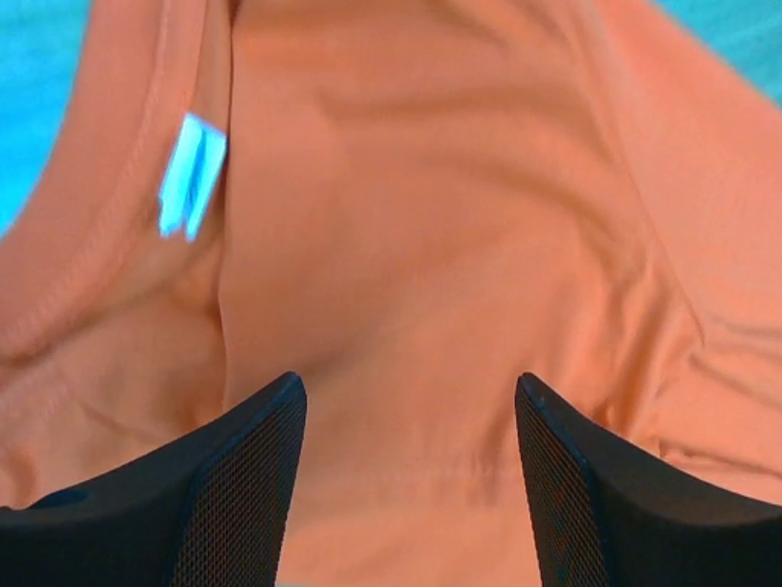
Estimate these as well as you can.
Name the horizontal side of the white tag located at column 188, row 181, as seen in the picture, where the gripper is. right
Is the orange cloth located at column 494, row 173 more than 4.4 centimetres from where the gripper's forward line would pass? no
